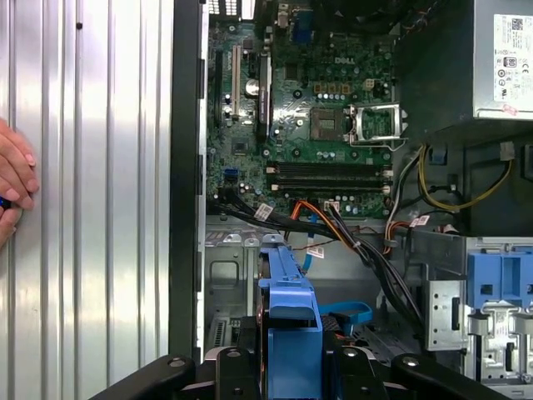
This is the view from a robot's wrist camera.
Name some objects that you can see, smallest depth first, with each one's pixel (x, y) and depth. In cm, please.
- blue drive bracket: [295, 330], 12.7 cm
- blue drive bracket: [355, 312], 25.8 cm
- blue drive bracket: [508, 277], 28.3 cm
- metal power supply: [465, 77], 30.0 cm
- black cable bundle: [397, 292], 32.8 cm
- green motherboard: [280, 125], 42.1 cm

